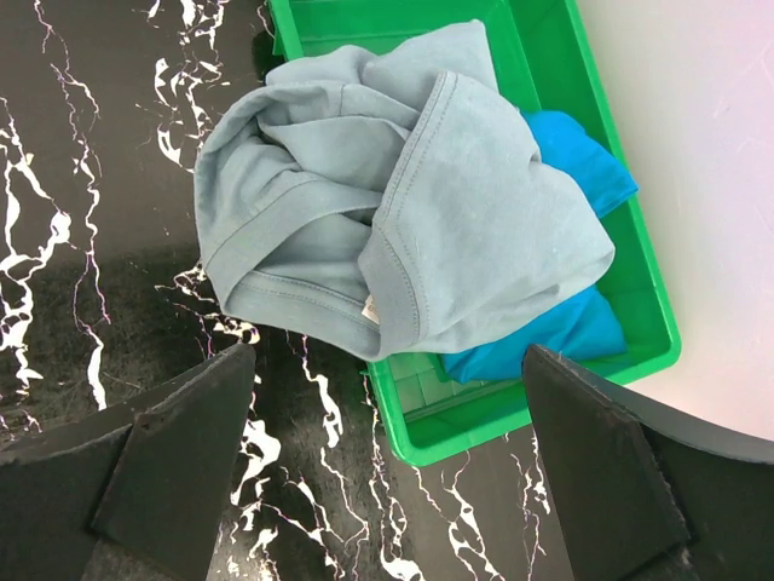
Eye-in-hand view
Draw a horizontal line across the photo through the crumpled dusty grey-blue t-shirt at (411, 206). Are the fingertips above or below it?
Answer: below
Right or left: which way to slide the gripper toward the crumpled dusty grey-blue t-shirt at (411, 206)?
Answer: right
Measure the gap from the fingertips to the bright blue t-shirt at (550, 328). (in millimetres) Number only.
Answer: 260
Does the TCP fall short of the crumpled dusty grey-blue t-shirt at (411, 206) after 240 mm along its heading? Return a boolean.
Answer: false
